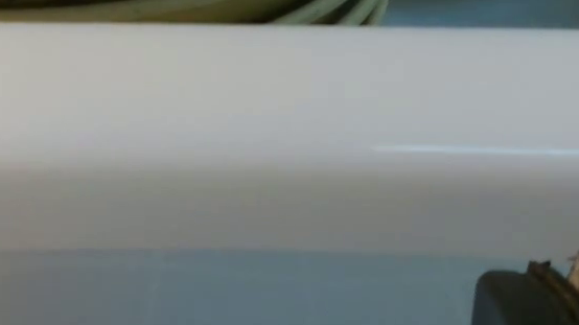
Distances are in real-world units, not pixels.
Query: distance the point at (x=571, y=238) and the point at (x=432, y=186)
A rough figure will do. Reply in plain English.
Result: Somewhere around 20mm.
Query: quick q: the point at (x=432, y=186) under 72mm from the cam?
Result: no
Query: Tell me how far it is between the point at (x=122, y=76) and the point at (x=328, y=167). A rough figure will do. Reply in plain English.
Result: They're about 29mm apart.
